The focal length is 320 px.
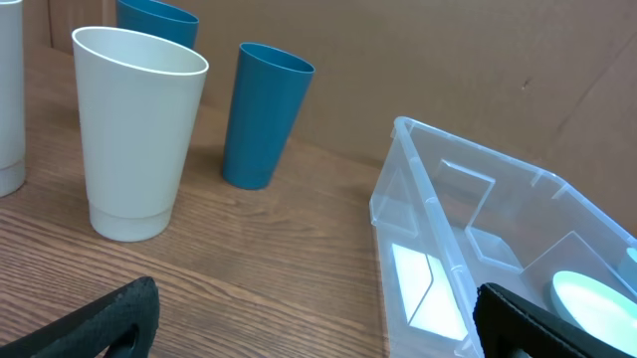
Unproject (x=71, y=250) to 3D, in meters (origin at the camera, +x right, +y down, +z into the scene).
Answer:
(-0.205, 0.058, 0.263)

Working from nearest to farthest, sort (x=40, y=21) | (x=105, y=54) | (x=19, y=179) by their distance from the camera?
(x=105, y=54) → (x=19, y=179) → (x=40, y=21)

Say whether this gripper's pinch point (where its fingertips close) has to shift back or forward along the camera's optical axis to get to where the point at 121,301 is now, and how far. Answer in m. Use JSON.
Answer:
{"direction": "back", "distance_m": 0.017}

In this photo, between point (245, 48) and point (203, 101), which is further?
point (203, 101)

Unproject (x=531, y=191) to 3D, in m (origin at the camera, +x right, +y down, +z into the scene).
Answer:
(0.319, 0.017, 0.483)

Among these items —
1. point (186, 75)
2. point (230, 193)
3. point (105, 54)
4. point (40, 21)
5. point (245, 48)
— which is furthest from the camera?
point (40, 21)

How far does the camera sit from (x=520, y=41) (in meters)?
0.503

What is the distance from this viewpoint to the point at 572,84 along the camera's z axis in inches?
20.68

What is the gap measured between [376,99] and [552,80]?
0.287 meters

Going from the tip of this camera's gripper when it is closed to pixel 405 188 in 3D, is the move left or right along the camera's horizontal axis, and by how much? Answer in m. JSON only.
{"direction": "right", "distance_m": 0.094}

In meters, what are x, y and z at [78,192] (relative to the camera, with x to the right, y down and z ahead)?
(-0.240, 0.012, 0.318)

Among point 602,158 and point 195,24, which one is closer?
point 195,24

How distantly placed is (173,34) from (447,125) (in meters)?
0.454

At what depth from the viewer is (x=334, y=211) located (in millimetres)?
447

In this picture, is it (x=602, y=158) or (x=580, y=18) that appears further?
(x=602, y=158)

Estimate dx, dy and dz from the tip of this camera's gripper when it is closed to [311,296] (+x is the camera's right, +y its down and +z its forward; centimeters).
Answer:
(-0.8, 7.8, 21.3)

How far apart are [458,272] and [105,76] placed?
25.1cm

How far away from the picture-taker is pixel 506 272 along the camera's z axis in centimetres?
45.9

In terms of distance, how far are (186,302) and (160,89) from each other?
0.165m

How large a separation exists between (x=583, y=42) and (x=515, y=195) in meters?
0.263

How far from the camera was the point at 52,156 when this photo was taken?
0.349 metres

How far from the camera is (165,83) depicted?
0.214 meters

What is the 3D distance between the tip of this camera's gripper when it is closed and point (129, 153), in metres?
0.204

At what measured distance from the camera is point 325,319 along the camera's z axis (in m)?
0.292

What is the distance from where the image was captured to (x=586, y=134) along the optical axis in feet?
1.846

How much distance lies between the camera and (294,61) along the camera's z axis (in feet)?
1.322

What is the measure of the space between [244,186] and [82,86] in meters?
0.225
